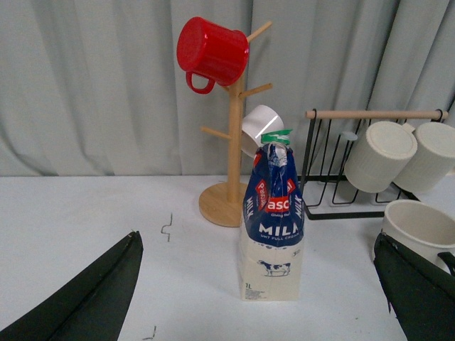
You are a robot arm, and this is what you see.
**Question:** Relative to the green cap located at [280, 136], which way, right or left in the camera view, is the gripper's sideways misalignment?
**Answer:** left

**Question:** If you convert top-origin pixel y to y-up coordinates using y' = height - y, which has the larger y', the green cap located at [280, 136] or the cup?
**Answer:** the cup

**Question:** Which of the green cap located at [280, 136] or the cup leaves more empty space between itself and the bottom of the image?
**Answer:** the cup

